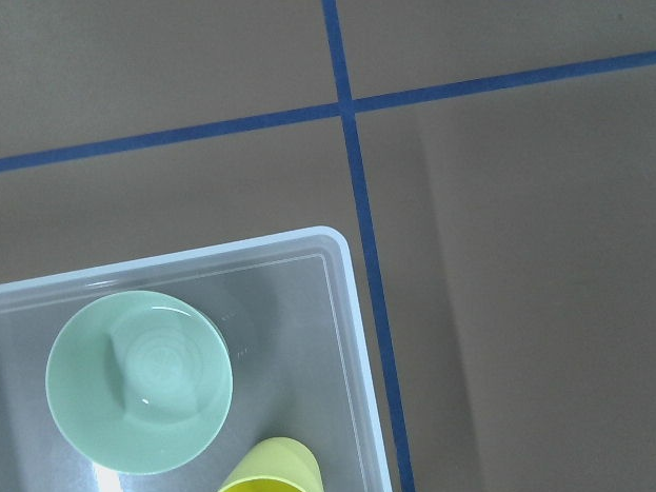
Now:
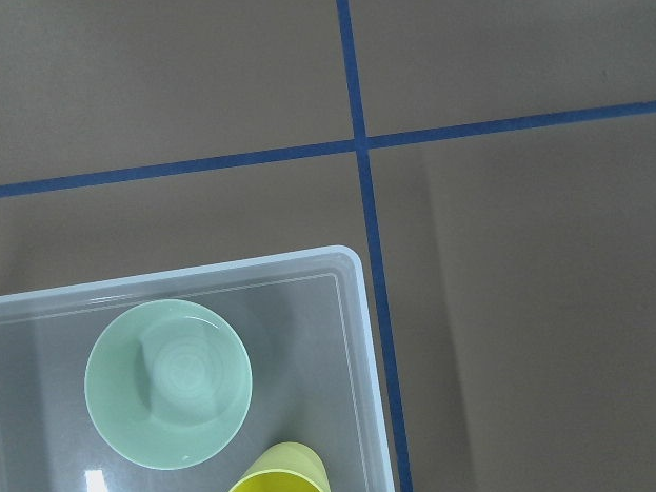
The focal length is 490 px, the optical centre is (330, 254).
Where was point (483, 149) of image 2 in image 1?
[484, 108]
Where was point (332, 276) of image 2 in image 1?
[319, 257]
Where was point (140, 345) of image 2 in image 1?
[109, 338]
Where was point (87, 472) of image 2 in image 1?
[61, 474]
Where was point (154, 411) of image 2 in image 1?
[128, 409]
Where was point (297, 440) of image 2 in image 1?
[287, 434]
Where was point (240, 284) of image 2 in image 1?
[217, 269]
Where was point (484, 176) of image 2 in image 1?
[486, 139]
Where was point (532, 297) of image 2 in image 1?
[539, 273]
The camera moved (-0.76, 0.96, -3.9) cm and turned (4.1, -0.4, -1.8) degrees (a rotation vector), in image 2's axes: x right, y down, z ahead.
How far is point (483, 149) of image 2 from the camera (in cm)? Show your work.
Same point in image 1: (484, 108)
Lens distortion: small
Corrected for the turn = (484, 108) rotated by (-4.1, 0.4, 1.8) degrees = (489, 150)
Disparity in x = 489 - 483 = 6 px, too small to triangulate
Depth ≈ 39.8 cm
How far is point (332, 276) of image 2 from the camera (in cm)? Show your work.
Same point in image 1: (319, 257)
Lens distortion: small
Corrected for the turn = (319, 257) rotated by (-4.1, 0.4, 1.8) degrees = (322, 292)
Disparity in y = 292 - 276 = 16 px
Pixels from centre = 292 - 254 = 38 px
Depth = (focal length · move down - pixels from centre · move ahead) / disparity = (490 · 0.96 - 38 · (-3.9)) / 16 = (470.4 - (-148.2)) / 16 = 618.6 / 16 = 38.7 cm
